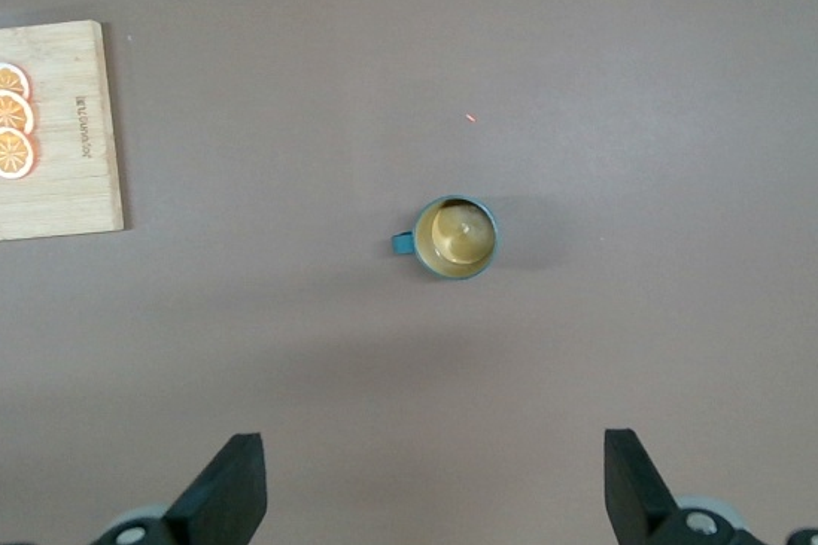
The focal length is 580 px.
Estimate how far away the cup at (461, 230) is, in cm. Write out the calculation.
Actual size ≈ 9.0 cm
Edge pixels: (425, 266), (486, 207)
Size in the image = √((486 - 425)² + (266 - 207)²) = 85 px
Distance from the camera = focal length · actual size / size in the image = 580 · 9.0 / 85 = 61.4 cm
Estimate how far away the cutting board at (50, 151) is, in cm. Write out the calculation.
Actual size ≈ 23.6 cm
Edge pixels: (39, 26), (58, 233)
Size in the image = √((58 - 39)² + (233 - 26)²) = 208 px
Distance from the camera = focal length · actual size / size in the image = 580 · 23.6 / 208 = 65.8 cm
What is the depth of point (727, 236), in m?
0.625
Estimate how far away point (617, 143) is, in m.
0.628
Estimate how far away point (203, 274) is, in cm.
66.4
